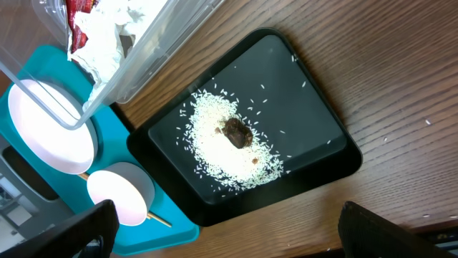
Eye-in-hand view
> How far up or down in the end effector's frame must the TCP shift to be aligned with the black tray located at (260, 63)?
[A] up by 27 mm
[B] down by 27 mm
A
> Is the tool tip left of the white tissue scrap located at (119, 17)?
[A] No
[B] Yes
A
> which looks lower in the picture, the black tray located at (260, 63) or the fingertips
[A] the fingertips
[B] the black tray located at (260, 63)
A
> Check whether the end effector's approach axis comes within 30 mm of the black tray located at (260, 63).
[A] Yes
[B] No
B
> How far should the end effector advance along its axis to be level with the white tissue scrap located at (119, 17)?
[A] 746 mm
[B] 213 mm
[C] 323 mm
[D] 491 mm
B
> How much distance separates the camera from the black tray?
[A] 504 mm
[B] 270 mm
B
